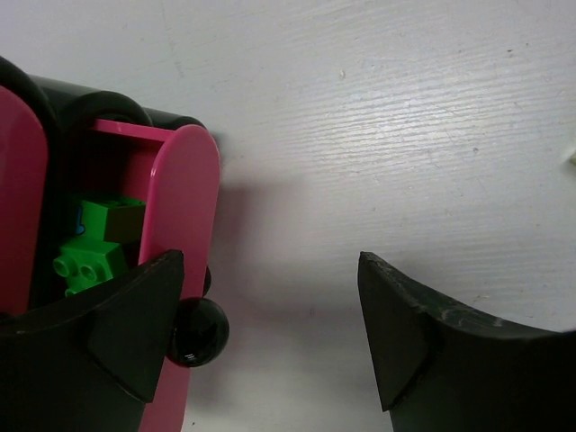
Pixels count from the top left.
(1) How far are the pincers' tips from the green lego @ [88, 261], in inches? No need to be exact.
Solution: 3 in.
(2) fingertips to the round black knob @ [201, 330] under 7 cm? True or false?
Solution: True.
